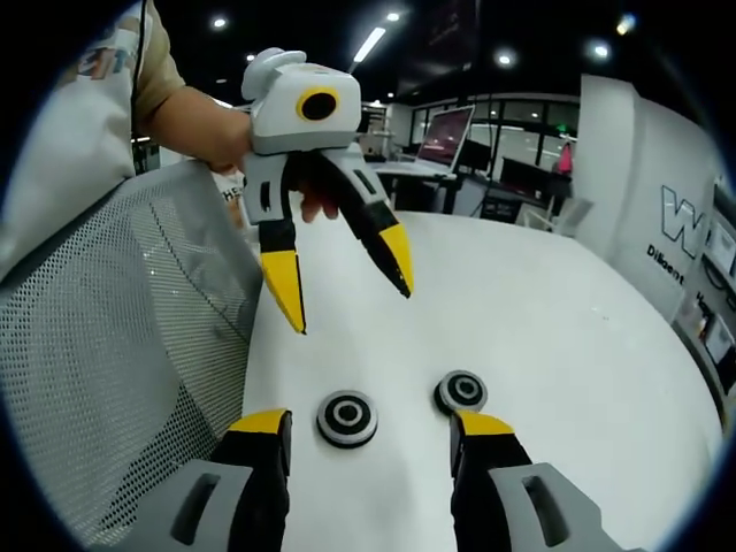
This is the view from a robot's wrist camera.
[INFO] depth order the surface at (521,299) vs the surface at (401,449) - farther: the surface at (521,299)
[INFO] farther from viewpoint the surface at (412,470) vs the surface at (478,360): the surface at (478,360)
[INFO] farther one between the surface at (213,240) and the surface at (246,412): the surface at (213,240)
